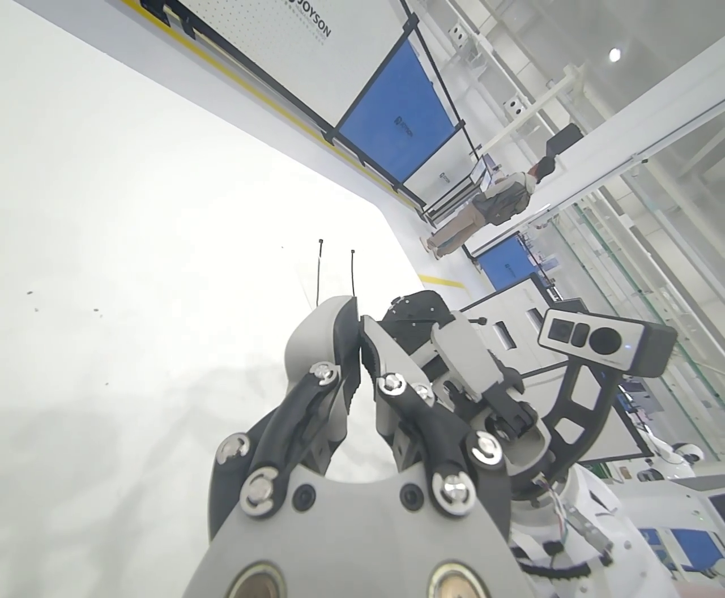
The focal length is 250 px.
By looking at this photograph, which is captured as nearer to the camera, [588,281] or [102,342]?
[102,342]

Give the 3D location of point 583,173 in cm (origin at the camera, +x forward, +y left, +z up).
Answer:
(257.0, -236.3, 128.0)

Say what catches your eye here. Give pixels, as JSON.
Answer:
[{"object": "thin black zip tie", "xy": [481, 320]}]

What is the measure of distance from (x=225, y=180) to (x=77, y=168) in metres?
0.130

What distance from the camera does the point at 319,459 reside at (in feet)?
0.265

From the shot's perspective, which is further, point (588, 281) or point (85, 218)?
point (588, 281)

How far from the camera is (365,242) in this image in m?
0.528

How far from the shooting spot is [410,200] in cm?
348.6

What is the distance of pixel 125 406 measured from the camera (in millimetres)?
152

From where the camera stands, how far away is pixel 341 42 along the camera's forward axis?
167.8 cm

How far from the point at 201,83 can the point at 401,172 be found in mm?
2070

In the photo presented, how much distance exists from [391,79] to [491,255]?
2.607 m

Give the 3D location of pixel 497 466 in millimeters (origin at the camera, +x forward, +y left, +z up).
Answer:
(64, -37, -42)

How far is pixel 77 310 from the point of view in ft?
0.502

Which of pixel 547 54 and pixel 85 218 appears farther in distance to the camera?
pixel 547 54

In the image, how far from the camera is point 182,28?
149.5 cm

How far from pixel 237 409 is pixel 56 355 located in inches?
4.31

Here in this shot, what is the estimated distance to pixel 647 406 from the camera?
251.3cm
